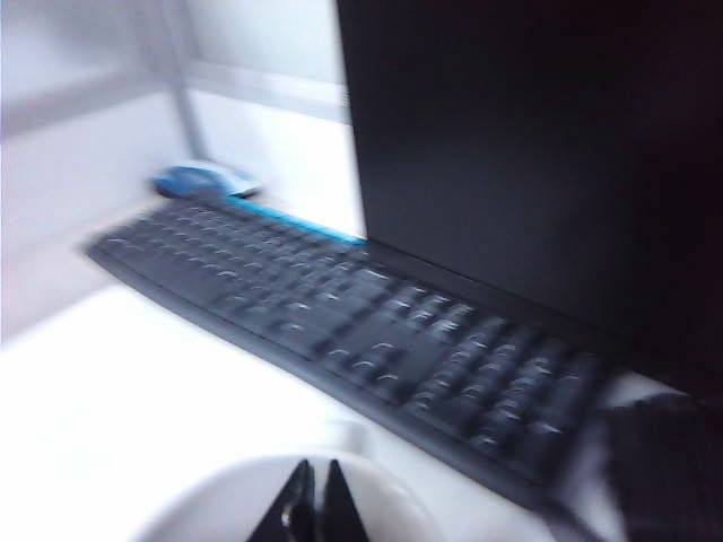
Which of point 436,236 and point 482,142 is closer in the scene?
point 482,142

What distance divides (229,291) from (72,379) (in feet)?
0.39

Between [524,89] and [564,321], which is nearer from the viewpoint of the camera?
[524,89]

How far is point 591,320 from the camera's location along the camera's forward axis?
21.3cm

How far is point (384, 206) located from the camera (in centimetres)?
27.0

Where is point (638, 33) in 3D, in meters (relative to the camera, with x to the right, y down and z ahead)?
(0.079, -0.069, 0.151)

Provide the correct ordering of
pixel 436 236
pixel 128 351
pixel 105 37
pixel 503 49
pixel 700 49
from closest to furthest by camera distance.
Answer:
1. pixel 700 49
2. pixel 503 49
3. pixel 436 236
4. pixel 128 351
5. pixel 105 37

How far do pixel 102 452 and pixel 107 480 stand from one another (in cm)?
2.2

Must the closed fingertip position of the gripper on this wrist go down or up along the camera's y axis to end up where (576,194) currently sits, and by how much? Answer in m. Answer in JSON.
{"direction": "up", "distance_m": 0.065}

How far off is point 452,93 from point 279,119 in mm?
405

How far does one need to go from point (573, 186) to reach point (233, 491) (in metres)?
0.15

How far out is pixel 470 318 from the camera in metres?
0.33

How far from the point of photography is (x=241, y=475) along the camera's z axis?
151 millimetres

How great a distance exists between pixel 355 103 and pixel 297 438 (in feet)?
0.62

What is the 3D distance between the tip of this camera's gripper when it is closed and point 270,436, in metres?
0.22

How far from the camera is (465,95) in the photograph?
0.663ft

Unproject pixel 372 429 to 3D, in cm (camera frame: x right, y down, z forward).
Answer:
(0.2, 9.3, 29.8)

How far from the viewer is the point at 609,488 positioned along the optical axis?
24.4cm

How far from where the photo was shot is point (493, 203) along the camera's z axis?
21.9cm

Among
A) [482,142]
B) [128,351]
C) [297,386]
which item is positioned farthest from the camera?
[128,351]

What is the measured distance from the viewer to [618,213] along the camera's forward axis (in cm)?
18.2

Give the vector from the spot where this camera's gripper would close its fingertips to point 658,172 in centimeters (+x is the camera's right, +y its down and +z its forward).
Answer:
(10.2, -6.8, 7.1)

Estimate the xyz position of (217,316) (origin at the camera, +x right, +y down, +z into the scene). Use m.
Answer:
(-0.106, 0.034, 0.363)

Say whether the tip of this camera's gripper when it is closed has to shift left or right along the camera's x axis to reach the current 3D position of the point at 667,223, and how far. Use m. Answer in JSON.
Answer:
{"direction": "right", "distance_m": 0.109}

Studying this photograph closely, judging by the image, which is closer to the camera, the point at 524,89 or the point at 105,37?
the point at 524,89

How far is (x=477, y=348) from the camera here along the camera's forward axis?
0.31 meters

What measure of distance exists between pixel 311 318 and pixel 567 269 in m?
0.18
